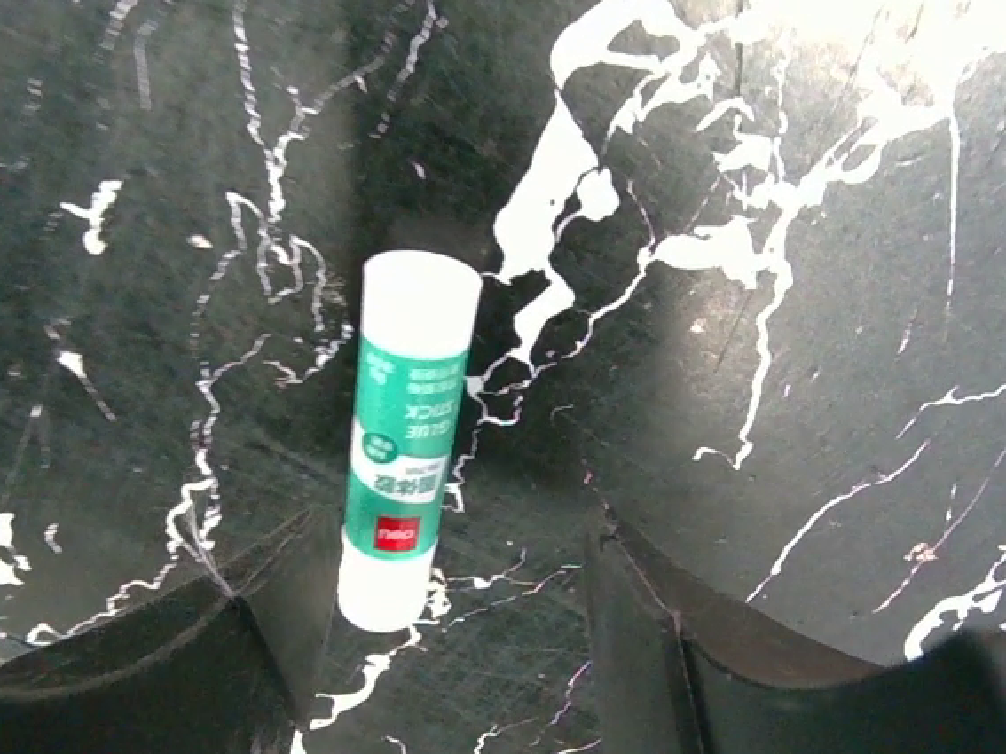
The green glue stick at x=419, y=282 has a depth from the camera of 13.0 cm.
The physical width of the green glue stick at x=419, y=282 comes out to 1.9 cm.
